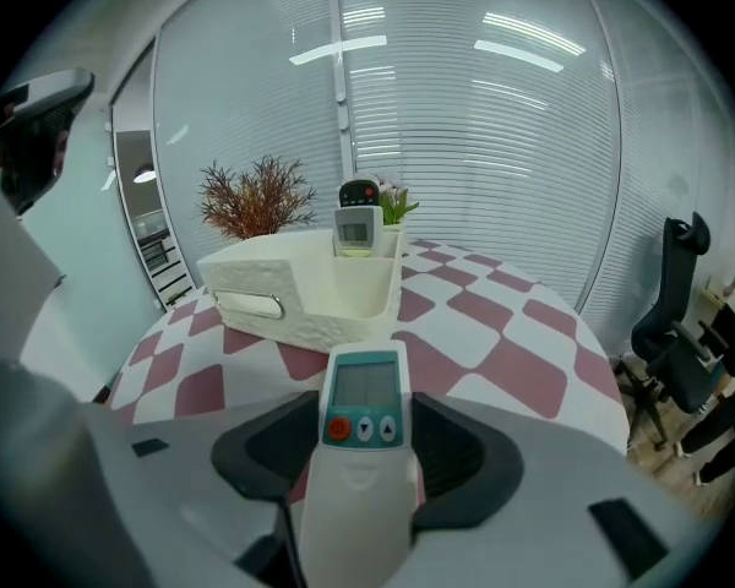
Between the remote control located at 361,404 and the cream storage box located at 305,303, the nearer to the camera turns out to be the remote control.
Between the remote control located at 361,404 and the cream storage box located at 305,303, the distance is 3.8 inches.
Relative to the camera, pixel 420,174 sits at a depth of 21.3 inches.
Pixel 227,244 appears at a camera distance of 31.1 inches.
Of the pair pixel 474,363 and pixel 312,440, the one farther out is pixel 474,363.
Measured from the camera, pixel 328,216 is 26.4 inches away.
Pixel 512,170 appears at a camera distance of 18.6 inches.
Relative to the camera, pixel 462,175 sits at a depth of 20.4 inches.
